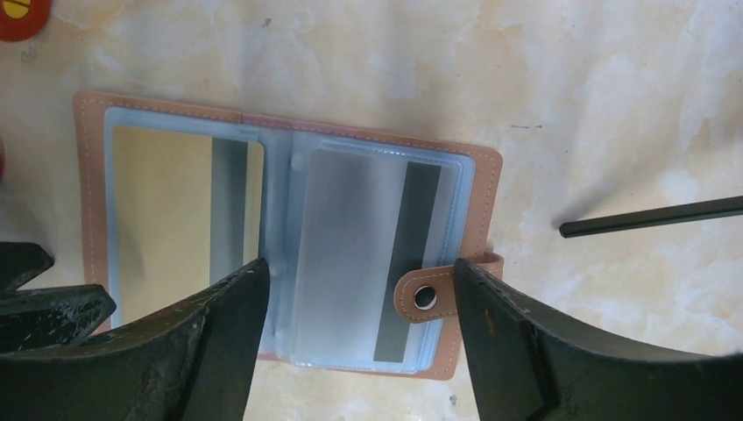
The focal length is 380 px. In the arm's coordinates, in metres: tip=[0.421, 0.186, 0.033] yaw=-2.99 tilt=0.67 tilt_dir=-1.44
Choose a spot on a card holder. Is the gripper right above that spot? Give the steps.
Card holder: pixel (357, 205)
Going straight down, the gripper lands at: (361, 257)
Error right in the picture ≈ -0.002 m
Error up in the picture ≈ 0.022 m
Picture right, in the arm's axes = (cos(yaw), sin(yaw)) = (cos(-2.99), sin(-2.99)) = (-0.989, -0.151)
Picture up, in the arm's axes = (-sin(yaw), cos(yaw)) = (0.151, -0.989)
Move = error right × picture right + error up × picture up = -0.002 × (-0.989, -0.151) + 0.022 × (0.151, -0.989) = (0.005, -0.021) m
Goal = tip + move = (0.421, 0.186) + (0.005, -0.021) = (0.426, 0.165) m
Length of the move = √(0.005² + (-0.021)²) = 0.022 m
Lined up (within 0.02 m)? 0.022 ≥ 0.02, so no
